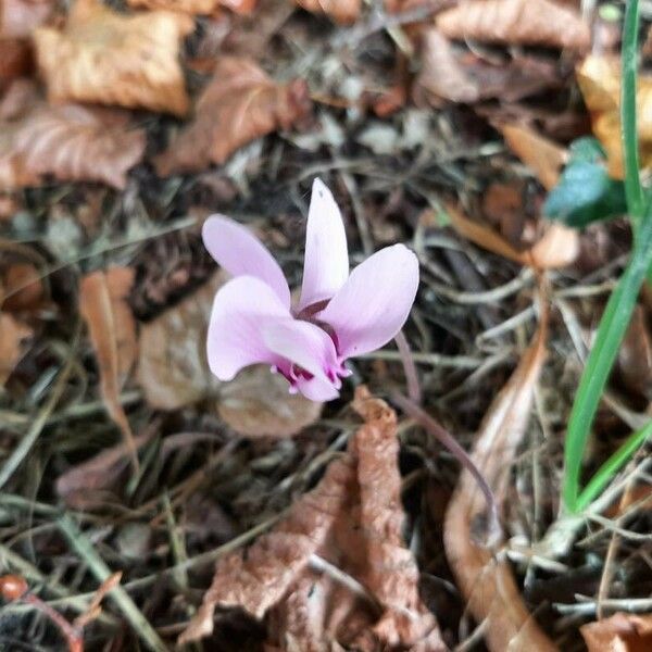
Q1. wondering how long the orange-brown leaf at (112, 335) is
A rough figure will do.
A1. 4 centimetres

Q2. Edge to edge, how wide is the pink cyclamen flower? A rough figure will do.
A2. 3 centimetres

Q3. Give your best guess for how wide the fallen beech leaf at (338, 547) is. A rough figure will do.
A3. 4 centimetres

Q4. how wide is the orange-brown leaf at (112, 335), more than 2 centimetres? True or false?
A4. False

